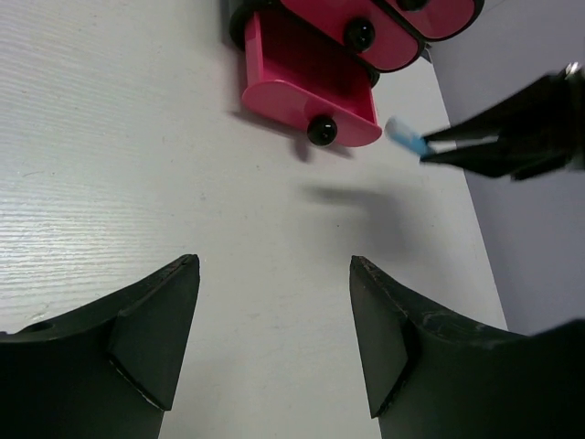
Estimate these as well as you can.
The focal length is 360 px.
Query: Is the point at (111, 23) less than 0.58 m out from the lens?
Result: yes
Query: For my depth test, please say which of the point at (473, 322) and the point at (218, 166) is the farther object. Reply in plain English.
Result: Of the point at (473, 322) and the point at (218, 166), the camera is farther from the point at (218, 166).
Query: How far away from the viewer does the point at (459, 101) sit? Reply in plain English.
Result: The distance from the camera to the point at (459, 101) is 0.752 m.
